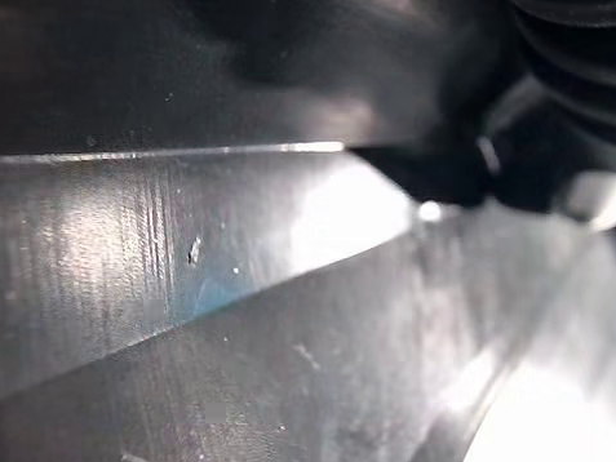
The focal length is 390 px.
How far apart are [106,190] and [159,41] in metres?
0.050

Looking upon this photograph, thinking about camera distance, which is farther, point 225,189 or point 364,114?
point 364,114

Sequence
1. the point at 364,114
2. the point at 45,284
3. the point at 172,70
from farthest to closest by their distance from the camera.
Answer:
the point at 364,114
the point at 172,70
the point at 45,284

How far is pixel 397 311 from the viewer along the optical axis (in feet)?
0.492

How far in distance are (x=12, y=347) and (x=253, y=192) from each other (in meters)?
0.067

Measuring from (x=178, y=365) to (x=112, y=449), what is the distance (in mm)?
21

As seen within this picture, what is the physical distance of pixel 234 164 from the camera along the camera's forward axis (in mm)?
117

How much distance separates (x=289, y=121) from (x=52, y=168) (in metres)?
0.072

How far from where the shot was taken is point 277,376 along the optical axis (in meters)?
0.114

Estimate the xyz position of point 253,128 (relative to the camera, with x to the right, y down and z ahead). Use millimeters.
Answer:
(-17, -32, 124)

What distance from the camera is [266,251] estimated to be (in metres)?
0.119

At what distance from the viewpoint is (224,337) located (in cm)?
10.9

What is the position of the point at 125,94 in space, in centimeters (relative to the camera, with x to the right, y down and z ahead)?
(-4.6, -3.5, 10.4)

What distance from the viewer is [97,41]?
0.109 m

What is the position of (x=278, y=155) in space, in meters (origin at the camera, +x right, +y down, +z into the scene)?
(-0.009, -0.025, 0.131)

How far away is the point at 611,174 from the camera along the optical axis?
139 millimetres

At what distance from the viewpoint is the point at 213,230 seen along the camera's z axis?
10.8 cm

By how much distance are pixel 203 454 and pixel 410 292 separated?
92 mm

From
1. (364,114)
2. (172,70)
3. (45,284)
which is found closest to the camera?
(45,284)

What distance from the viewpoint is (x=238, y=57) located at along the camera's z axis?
0.122 m

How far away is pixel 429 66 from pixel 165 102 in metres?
0.101

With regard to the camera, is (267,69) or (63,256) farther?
(267,69)

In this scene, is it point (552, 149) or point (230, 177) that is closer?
point (230, 177)
